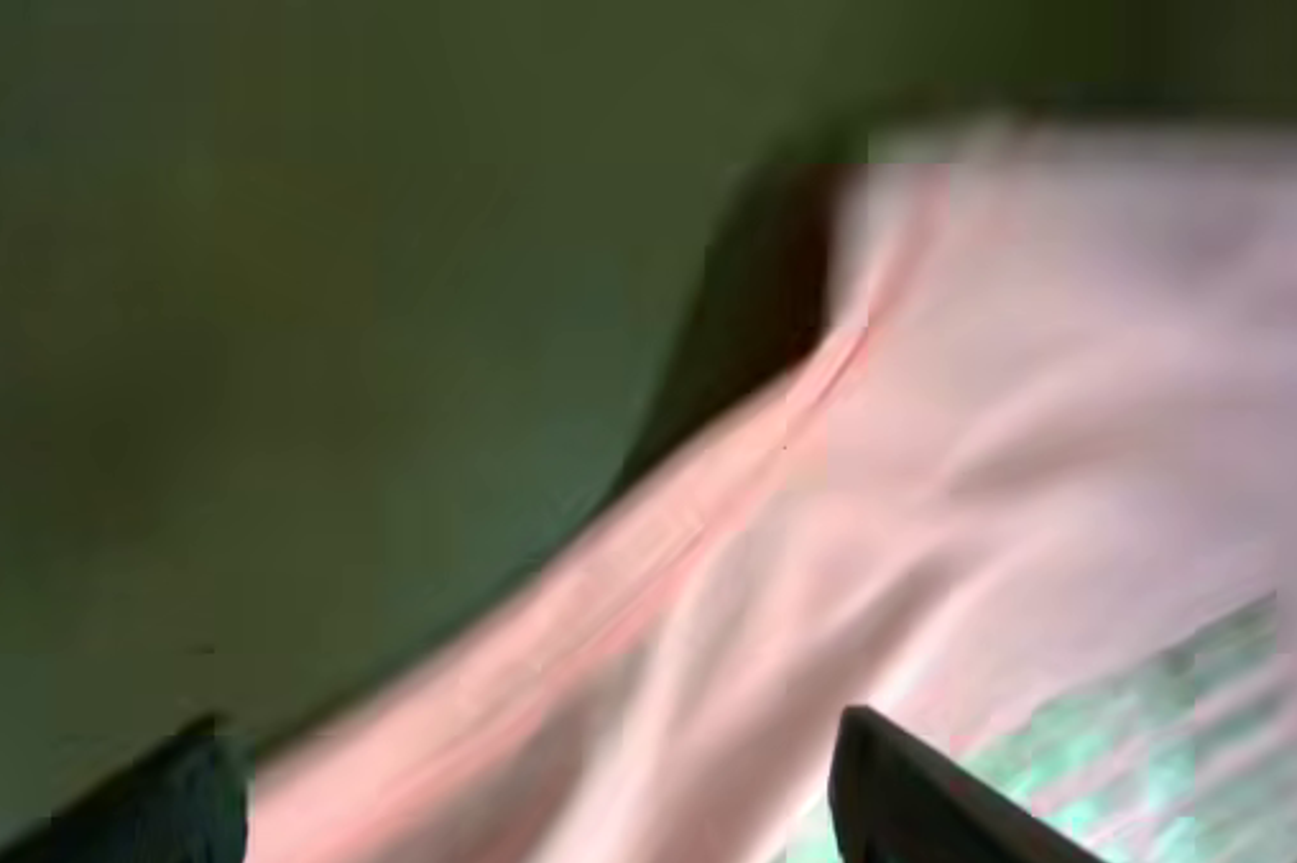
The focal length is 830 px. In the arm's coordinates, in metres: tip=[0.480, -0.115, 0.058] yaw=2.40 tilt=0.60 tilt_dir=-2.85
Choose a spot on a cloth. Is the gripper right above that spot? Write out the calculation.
Cloth: pixel (963, 540)
Where the gripper would land: (424, 653)
Offset right in the picture ≈ 0.135 m
Offset up in the picture ≈ 0.020 m
Picture right, in the arm's axes = (cos(yaw), sin(yaw)) = (cos(2.40), sin(2.40)) = (-0.737, 0.675)
Picture up, in the arm's axes = (-sin(yaw), cos(yaw)) = (-0.675, -0.737)
Move = offset right × picture right + offset up × picture up = 0.135 × (-0.737, 0.675) + 0.020 × (-0.675, -0.737) = (-0.113, 0.076) m
New position = tip + move = (0.480, -0.115) + (-0.113, 0.076) = (0.367, -0.039) m
Length of the move = √((-0.113)² + 0.076²) = 0.136 m
Lined up (within 0.02 m)? 0.136 ≥ 0.02, so no
